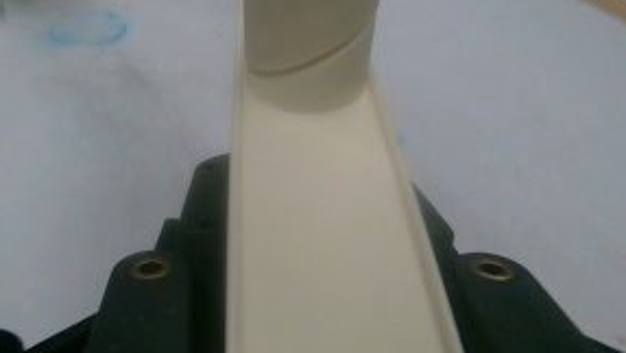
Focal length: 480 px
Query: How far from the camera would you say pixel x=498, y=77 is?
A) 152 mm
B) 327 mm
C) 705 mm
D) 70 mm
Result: B
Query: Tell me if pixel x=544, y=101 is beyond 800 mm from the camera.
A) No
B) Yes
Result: A
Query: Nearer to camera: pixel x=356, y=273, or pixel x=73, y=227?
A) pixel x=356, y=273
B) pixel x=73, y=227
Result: A
